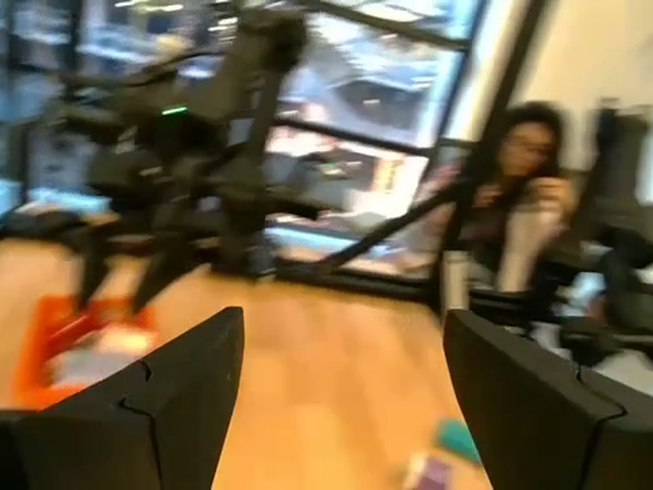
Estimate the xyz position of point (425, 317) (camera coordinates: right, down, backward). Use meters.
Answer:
(0.173, 0.129, -0.788)

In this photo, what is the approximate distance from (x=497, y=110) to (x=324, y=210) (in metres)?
0.485

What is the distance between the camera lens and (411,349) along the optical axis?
670 millimetres

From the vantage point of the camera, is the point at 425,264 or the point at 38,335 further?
the point at 425,264

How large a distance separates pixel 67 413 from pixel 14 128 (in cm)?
206.3

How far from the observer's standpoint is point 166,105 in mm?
414

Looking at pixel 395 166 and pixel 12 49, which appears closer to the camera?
pixel 12 49

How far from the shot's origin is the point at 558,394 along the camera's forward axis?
67 mm

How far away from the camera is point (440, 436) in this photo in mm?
488

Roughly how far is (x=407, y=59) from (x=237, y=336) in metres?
3.702

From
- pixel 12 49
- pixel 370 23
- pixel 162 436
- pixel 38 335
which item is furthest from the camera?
pixel 370 23

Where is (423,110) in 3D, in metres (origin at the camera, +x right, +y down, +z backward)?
(0.775, -1.077, -3.595)

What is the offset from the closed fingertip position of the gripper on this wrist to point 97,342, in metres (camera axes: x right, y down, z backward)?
(-0.219, 0.071, -0.288)

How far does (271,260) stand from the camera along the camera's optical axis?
2.559 feet

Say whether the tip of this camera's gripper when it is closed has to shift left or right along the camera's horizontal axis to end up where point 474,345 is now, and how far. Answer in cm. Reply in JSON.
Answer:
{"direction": "right", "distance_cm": 2.6}

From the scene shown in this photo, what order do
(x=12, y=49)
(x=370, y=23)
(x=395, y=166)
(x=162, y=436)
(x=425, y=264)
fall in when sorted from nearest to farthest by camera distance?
(x=162, y=436)
(x=425, y=264)
(x=12, y=49)
(x=370, y=23)
(x=395, y=166)

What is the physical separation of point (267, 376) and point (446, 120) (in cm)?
328.0

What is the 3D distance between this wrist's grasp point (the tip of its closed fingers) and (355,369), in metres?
0.494

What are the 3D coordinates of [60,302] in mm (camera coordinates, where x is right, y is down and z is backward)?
(-277, 60, -440)

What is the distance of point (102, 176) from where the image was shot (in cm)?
39.3

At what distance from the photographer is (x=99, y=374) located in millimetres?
365

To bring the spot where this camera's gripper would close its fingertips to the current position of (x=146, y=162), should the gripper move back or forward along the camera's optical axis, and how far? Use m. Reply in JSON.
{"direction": "forward", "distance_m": 0.291}

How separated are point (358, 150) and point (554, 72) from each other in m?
1.434

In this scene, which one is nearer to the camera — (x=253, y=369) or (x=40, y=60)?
(x=253, y=369)

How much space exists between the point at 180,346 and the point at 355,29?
362.3cm

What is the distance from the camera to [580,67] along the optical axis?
111.34 inches

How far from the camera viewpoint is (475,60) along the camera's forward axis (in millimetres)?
3249
